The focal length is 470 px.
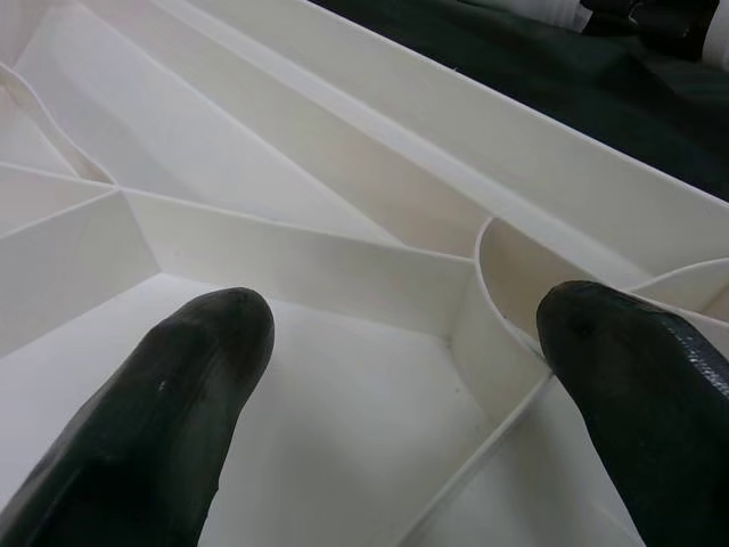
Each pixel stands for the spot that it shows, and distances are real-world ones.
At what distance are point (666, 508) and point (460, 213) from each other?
0.094 meters

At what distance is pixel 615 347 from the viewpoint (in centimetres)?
7.6

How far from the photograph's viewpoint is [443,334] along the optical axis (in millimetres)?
130

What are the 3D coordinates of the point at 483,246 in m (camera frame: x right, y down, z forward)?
(0.031, -0.008, 0.126)

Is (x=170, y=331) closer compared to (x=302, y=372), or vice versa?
(x=170, y=331)

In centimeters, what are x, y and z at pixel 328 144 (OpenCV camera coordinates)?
(-1.5, -5.1, 17.7)

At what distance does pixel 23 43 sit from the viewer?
25.7 centimetres

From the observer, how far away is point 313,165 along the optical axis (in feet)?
0.600

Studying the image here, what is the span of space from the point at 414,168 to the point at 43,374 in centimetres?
12.4

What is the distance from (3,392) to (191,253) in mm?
60

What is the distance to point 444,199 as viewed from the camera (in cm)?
14.5

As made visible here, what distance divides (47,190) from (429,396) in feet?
0.416

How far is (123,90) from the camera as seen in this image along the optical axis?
0.222 m

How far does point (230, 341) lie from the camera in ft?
0.256

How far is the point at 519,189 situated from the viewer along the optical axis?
0.524 ft

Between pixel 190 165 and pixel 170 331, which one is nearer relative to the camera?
pixel 170 331

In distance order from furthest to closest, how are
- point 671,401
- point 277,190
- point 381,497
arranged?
point 277,190 → point 381,497 → point 671,401

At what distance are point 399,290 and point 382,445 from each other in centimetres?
4.1

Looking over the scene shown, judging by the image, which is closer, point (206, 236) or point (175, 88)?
point (206, 236)

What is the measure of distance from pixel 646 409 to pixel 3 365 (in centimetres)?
15.4

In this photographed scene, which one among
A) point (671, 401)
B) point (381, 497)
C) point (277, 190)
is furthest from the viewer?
point (277, 190)

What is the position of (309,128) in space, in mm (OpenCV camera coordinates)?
(-23, -58, 182)

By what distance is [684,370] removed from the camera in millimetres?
63
